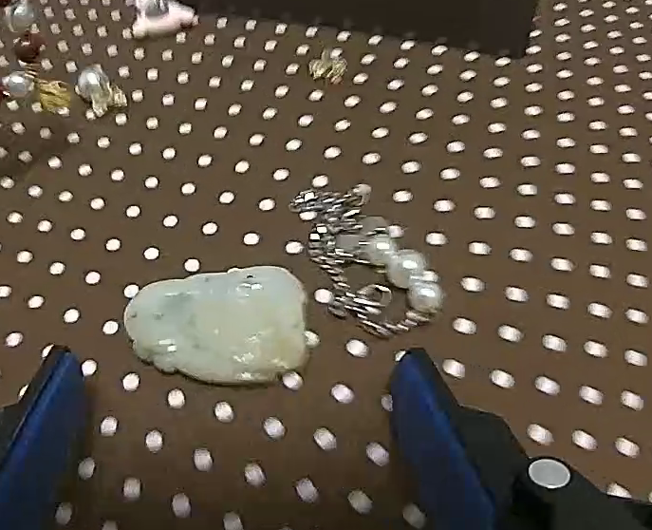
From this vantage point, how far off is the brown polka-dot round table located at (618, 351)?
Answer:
5.4 inches
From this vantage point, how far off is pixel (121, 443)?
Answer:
4.9 inches
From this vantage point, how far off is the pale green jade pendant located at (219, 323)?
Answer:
5.3 inches
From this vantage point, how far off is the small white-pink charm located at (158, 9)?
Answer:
8.2 inches
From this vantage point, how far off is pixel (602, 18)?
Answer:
8.6 inches
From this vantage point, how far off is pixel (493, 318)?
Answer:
5.7 inches
